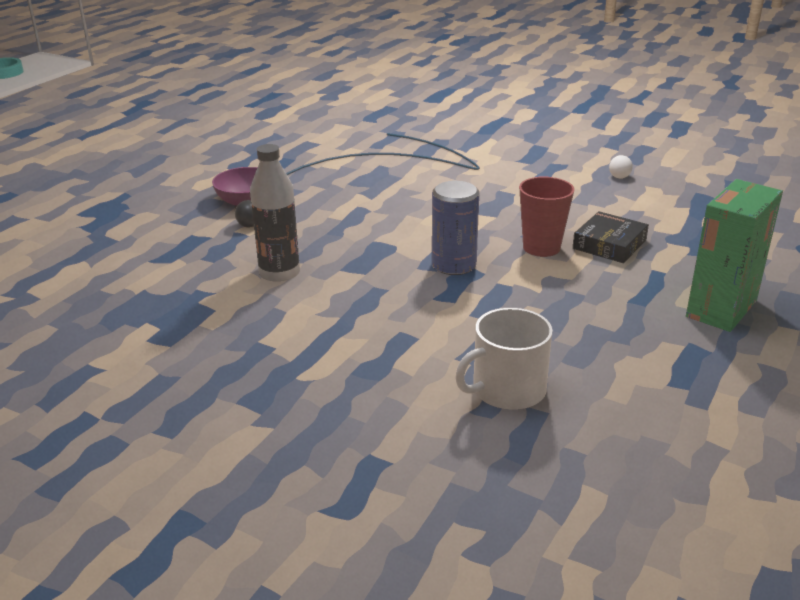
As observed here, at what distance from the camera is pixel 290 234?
123.0 cm

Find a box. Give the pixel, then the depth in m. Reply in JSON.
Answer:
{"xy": [733, 253], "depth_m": 1.086}

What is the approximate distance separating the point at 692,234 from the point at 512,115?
581 mm

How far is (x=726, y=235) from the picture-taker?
1082 millimetres

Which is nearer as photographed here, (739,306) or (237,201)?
(739,306)

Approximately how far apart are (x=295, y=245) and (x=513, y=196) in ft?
1.409

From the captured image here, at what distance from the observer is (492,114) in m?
1.831

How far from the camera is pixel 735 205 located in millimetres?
1078

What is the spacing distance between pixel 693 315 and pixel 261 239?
0.593 m

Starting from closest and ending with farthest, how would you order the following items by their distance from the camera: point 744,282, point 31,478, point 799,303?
point 31,478 < point 744,282 < point 799,303

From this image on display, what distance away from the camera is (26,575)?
80.9cm

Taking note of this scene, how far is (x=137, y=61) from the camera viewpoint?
2.177 m

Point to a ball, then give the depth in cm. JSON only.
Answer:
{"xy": [244, 213], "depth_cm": 137.5}

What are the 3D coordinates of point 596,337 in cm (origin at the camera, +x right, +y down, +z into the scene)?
(25.2, 4.8, 112.9)

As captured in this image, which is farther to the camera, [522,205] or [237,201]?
[237,201]

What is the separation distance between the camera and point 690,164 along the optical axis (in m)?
1.599

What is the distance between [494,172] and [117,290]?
0.694 metres

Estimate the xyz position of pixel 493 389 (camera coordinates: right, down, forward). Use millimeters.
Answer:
(106, 102, 1000)

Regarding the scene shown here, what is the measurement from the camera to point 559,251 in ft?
4.340
